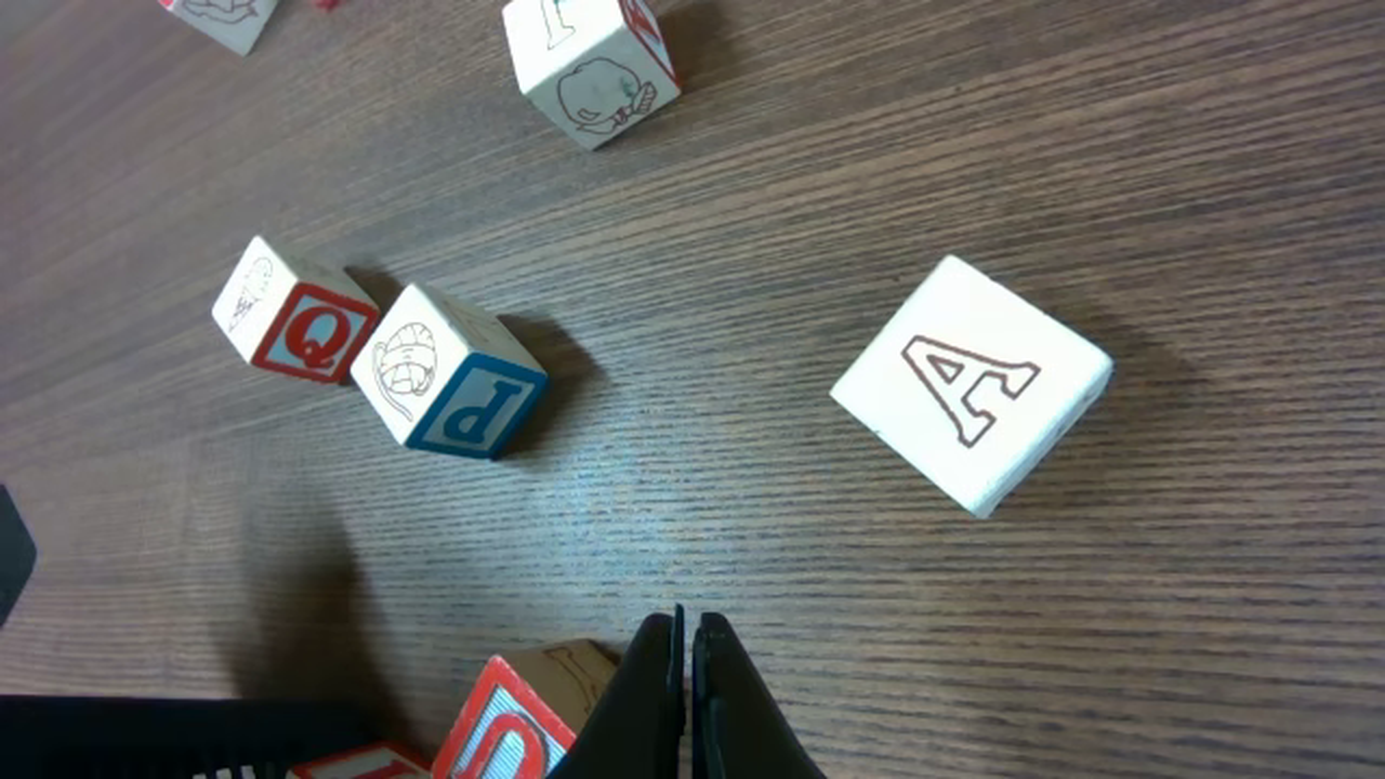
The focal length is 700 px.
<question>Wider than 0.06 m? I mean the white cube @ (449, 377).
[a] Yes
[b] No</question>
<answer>[b] No</answer>
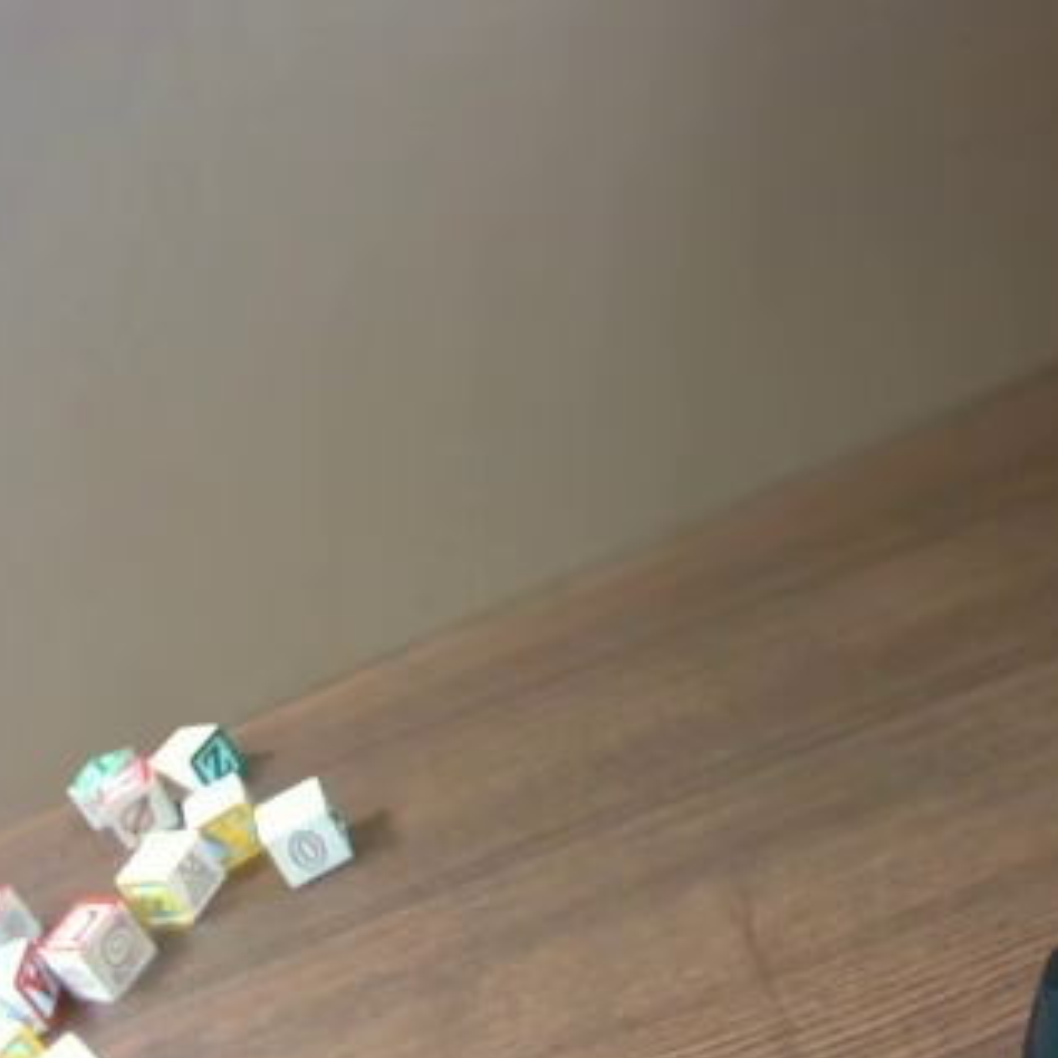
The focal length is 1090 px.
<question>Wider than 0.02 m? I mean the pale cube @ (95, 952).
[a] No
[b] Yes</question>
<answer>[b] Yes</answer>
